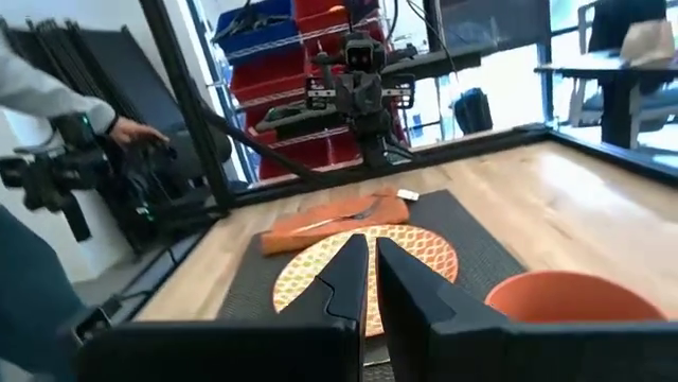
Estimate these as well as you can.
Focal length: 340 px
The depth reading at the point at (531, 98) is 134.1 inches.
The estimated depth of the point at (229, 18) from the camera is 100.0 inches.
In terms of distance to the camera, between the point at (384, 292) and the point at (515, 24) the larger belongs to the point at (515, 24).
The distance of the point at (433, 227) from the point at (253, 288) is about 10.5 inches.
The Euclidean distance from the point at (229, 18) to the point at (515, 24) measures 106.6 inches.
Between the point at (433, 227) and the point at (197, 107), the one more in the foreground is the point at (433, 227).
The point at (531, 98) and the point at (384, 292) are 155.5 inches apart.
